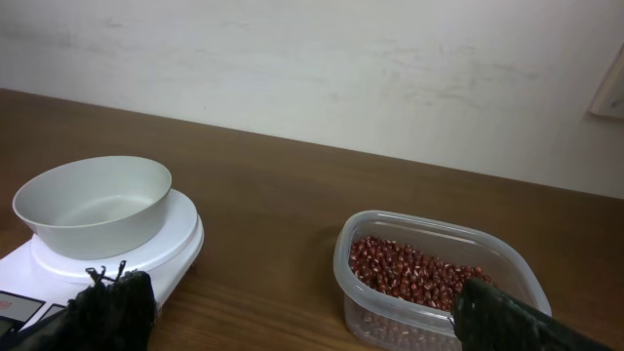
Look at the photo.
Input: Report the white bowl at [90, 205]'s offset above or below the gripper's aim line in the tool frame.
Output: It's 9.1 cm down.
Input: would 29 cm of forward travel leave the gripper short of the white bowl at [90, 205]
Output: Nope.
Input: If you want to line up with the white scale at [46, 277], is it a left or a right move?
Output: Confirmed: left.
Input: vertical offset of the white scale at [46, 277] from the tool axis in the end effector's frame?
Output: The gripper should go 11.9 cm down.
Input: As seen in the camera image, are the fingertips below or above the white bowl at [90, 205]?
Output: In the camera image, the fingertips are below the white bowl at [90, 205].
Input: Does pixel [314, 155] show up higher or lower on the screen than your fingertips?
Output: In the frame, pixel [314, 155] appears higher than the fingertips.
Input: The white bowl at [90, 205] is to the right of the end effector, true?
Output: Nope.
